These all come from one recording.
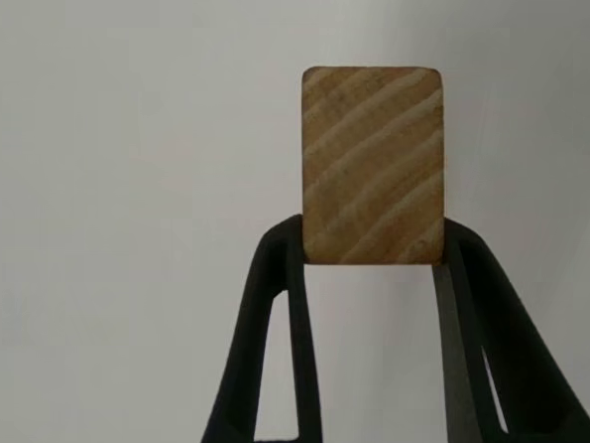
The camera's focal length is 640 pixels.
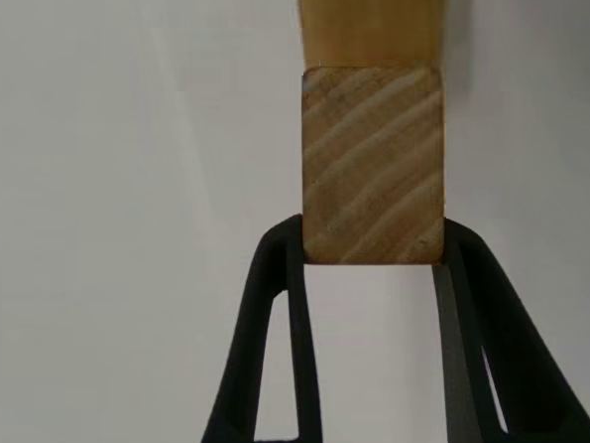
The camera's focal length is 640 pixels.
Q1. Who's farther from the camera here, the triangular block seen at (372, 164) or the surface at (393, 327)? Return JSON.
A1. {"estimate": "surface at (393, 327)"}

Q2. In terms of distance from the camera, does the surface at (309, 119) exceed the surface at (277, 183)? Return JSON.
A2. {"estimate": false}

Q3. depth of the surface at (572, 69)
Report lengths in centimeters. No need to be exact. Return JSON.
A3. {"estimate_cm": 17}

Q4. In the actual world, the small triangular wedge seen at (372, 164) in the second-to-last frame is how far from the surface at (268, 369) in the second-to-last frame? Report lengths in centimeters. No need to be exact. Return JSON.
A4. {"estimate_cm": 20}

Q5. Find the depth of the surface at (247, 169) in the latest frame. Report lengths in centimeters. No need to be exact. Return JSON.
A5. {"estimate_cm": 22}

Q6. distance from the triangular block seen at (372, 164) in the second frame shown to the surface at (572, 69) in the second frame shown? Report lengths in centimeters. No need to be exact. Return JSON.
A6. {"estimate_cm": 10}

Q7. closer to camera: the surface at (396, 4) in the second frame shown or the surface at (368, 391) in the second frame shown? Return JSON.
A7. {"estimate": "surface at (396, 4) in the second frame shown"}

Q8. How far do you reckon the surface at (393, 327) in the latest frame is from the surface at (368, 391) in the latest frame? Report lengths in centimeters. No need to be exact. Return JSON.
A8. {"estimate_cm": 4}

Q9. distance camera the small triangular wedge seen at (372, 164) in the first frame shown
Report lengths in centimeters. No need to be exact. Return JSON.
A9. {"estimate_cm": 11}

